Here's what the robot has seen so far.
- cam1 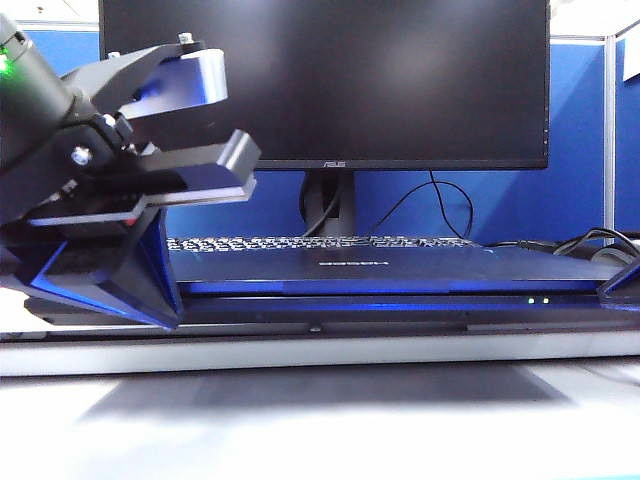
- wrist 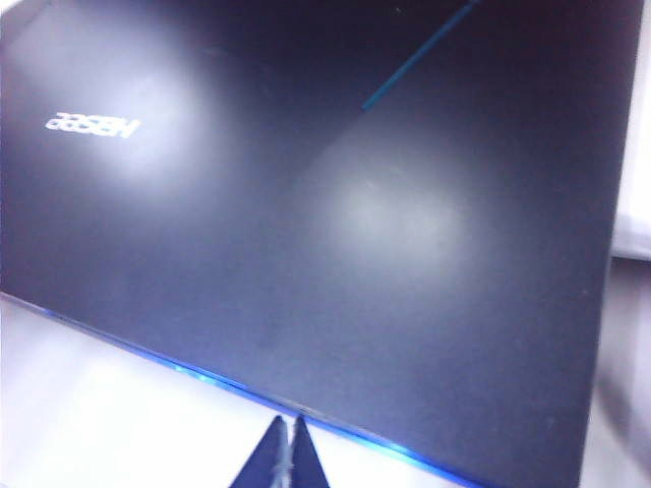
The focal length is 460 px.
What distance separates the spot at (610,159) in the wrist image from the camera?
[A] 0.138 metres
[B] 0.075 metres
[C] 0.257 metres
A
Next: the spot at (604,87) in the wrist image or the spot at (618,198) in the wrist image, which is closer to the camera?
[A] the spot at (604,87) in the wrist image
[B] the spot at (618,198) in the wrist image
B
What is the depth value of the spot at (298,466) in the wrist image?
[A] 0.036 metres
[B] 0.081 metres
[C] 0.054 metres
B
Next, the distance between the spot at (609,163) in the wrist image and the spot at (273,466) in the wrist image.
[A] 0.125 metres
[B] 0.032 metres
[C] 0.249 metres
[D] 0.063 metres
A
